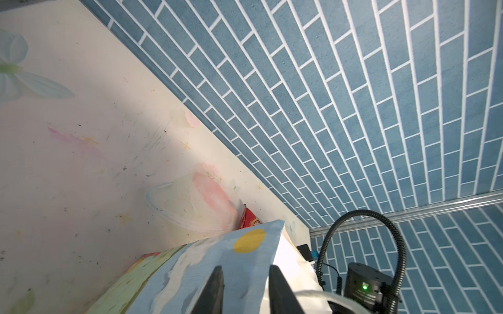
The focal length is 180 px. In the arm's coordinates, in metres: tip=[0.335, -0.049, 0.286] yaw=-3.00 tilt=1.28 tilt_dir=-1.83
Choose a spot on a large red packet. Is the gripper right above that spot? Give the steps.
Large red packet: at (249, 217)
Going straight down, the gripper lands at: (81, 287)
Error right in the picture ~ 0.301 m
Error up in the picture ~ 0.166 m
Picture right, in the arm's axes = (cos(yaw), sin(yaw)) = (cos(-3.00), sin(-3.00)) = (-0.990, -0.141)
Picture up, in the arm's axes = (-sin(yaw), cos(yaw)) = (0.141, -0.990)
Move = error right * picture right + error up * picture up = 0.301 * (-0.990, -0.141) + 0.166 * (0.141, -0.990) = (-0.275, -0.207) m
Target = tip + move = (0.335, -0.049) + (-0.275, -0.207) = (0.060, -0.256) m
Length of the move = sqrt((-0.275)**2 + (-0.207)**2) = 0.344 m
Lined up (within 0.02 m)? 0.344 >= 0.02, so no
